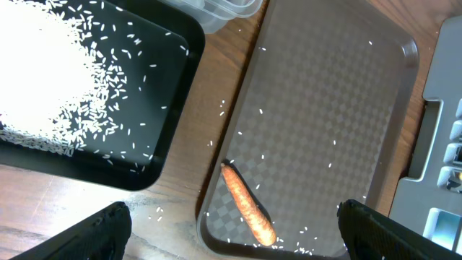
the carrot near (257, 221) length estimate ... 13 centimeters
width of the carrot near (257, 221) in scene ... 2 centimeters
